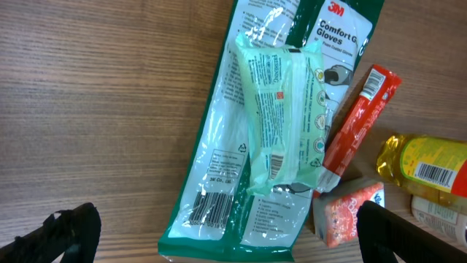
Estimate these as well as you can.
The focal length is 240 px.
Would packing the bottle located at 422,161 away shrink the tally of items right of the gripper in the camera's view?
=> yes
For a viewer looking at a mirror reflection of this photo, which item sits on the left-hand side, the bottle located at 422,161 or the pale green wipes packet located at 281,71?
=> the bottle
